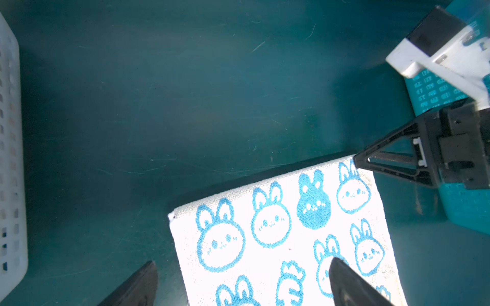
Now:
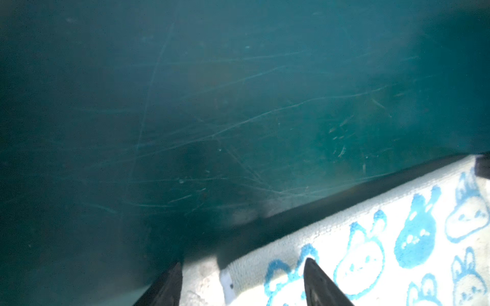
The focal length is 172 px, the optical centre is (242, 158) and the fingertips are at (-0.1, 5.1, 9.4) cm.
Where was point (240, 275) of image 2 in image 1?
[180, 211]
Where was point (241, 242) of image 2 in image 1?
[186, 197]
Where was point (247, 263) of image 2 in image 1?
[185, 206]
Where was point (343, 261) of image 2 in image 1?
[256, 216]
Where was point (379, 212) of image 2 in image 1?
[274, 182]
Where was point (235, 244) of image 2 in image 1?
[183, 200]
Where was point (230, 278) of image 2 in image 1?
[174, 213]
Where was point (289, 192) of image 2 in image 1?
[220, 171]
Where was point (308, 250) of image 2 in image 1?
[224, 200]
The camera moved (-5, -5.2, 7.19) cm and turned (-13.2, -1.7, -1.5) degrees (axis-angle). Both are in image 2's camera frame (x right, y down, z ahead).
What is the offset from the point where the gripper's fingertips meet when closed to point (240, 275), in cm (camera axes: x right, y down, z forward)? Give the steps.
Match in image 1: (180, 211)
Lens distortion: small
With the camera's turn undone = (180, 211) rotated by (13.2, 1.7, 1.5) degrees = (187, 168)
Disparity in y = 168 - 275 = -107 px
Pixels from centre = 168 - 158 = 10 px
Depth = (focal length * move down - pixels from centre * move ahead) / disparity = (172 * (-5.2) - 10 * 7.19) / (-107) = (-894.4 - 71.9) / (-107) = -966.3 / (-107) = 9.0 cm
Right of the camera ≈ -0.1 cm
Down from the camera ≈ 5.8 cm
From the fingertips = (right, down, depth) - fingertips = (-0.1, 5.8, 9.0) - (-0.1, 5.1, 9.4) = (0.0, 0.7, -0.4) cm
If I closed now, would that point be between the fingertips? yes
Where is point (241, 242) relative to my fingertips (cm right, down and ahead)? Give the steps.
Match in image 1: (186, 197)
Lens distortion: small
With the camera's turn undone = (186, 197) rotated by (13.2, 1.7, 1.5) degrees = (192, 155)
Disparity in y = 155 - 242 = -87 px
Pixels from centre = 155 - 158 = -3 px
Depth = (focal length * move down - pixels from centre * move ahead) / disparity = (172 * (-5.2) - (-3) * 7.19) / (-87) = (-894.4 - (-21.57)) / (-87) = -872.83 / (-87) = 10.0 cm
Right of the camera ≈ -0.1 cm
Down from the camera ≈ 4.6 cm
From the fingertips = (right, down, depth) - fingertips = (-0.1, 4.6, 10.0) - (-0.1, 5.1, 9.4) = (0.0, -0.5, 0.6) cm
If I closed now, would that point be between the fingertips? maybe
